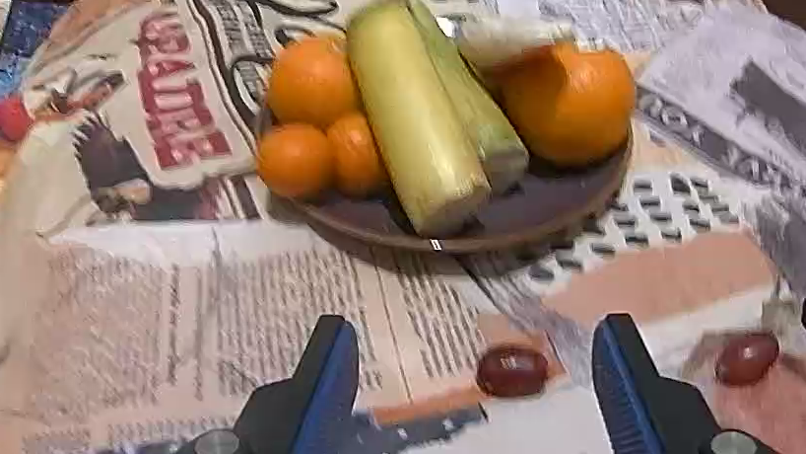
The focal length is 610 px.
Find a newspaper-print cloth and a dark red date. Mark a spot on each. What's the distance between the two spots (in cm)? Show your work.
Newspaper-print cloth: pixel (91, 268), depth ≈ 22.1 cm
Dark red date: pixel (506, 370), depth ≈ 21.6 cm
Difference across the image ≈ 18.1 cm
Depth difference = 22.1 - 21.6 = 0.5 cm
Total distance = √(difference across the image² + depth difference²) = √(18.1² + 0.5²) = 18.1 cm
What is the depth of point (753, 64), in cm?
41.2
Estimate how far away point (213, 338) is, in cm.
21.4
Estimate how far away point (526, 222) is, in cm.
26.5
